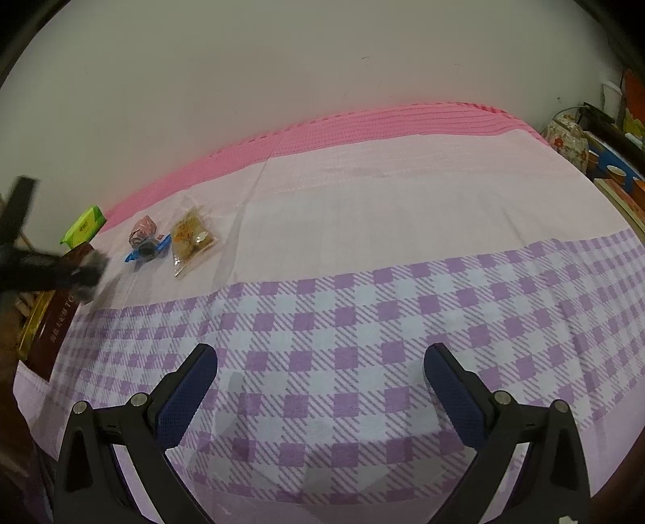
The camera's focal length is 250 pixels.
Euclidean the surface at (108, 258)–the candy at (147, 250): 14.9 centimetres.
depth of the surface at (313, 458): 9.4 centimetres.
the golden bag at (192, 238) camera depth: 21.9 centimetres.
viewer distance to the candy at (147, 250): 24.1 centimetres.
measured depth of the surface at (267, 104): 39.5 centimetres.
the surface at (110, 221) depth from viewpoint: 42.9 centimetres.
